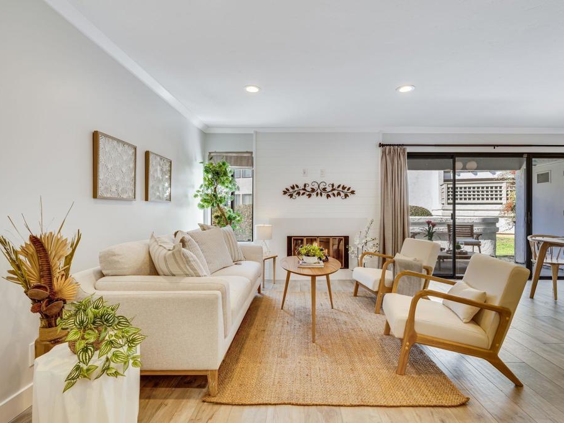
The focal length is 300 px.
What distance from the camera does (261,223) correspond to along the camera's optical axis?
16.4 ft

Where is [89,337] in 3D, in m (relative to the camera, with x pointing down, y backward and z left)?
(0.56, -1.35, 0.85)

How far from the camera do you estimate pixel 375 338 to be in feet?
8.56

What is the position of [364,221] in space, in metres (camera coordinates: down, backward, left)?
(0.17, -4.94, -1.40)

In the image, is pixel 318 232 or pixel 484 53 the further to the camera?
pixel 318 232

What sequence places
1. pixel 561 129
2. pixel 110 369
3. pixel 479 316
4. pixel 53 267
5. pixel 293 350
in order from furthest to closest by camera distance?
pixel 561 129 > pixel 293 350 > pixel 479 316 > pixel 53 267 > pixel 110 369

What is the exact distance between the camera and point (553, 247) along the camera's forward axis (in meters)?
4.75

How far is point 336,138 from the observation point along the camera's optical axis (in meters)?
4.98

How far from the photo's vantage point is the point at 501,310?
1825mm

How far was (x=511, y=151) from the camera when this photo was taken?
15.8ft

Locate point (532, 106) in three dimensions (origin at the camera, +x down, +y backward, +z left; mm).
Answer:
(-1367, -3692, -3263)

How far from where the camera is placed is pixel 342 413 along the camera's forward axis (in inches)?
66.6

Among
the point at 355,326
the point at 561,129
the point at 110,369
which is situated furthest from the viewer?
the point at 561,129

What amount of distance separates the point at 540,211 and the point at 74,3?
21.9 feet

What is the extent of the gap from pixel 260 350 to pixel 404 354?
3.65 ft

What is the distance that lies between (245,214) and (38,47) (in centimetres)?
356

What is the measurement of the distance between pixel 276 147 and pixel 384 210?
2.08 meters

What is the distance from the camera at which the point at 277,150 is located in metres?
4.99

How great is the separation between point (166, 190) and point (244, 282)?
162 centimetres

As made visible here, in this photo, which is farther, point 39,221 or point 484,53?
point 484,53

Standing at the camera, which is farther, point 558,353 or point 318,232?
point 318,232

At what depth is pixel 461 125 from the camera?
15.4ft

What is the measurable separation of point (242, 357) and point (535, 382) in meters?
2.06
